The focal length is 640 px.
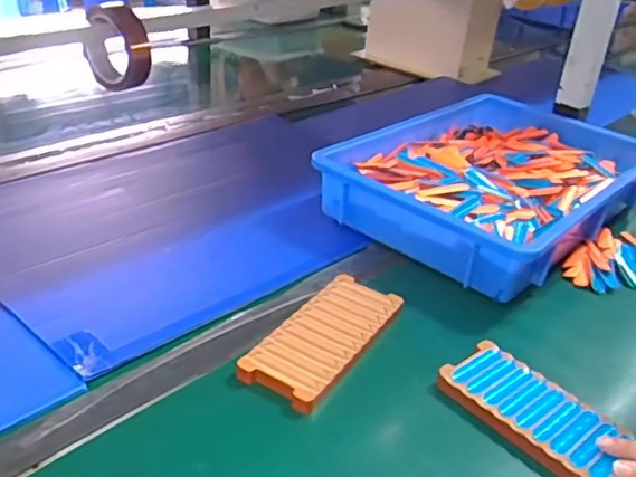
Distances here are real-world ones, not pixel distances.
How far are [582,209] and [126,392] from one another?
23.26 inches

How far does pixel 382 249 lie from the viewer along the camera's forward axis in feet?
2.44

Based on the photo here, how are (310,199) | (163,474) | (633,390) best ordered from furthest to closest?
1. (310,199)
2. (633,390)
3. (163,474)

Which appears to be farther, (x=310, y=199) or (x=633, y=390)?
(x=310, y=199)

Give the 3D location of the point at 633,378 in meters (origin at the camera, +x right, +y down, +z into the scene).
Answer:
(0.297, 0.132, 0.595)

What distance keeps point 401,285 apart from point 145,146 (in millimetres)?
487

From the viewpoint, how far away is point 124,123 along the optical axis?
3.485 feet

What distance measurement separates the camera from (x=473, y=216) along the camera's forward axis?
2.354 ft

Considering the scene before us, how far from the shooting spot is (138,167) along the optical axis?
896mm

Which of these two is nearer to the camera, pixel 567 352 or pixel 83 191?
pixel 567 352

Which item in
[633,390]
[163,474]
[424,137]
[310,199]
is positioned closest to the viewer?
[163,474]

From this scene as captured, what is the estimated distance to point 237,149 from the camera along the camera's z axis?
97.3cm

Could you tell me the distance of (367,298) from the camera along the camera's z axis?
626mm

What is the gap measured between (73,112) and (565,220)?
2.705 ft

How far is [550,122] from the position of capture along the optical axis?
40.26 inches

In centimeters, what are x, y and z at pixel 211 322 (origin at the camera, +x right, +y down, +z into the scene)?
(-10.0, 7.9, 59.8)

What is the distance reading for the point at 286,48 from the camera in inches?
81.88

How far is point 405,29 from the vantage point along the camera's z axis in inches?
58.52

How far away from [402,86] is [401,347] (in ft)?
3.16

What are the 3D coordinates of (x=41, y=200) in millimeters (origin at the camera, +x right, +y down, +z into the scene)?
(-335, -46, 777)

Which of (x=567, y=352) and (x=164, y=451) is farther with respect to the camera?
(x=567, y=352)

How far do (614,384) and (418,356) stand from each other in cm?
18.7

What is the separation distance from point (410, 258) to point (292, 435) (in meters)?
0.29
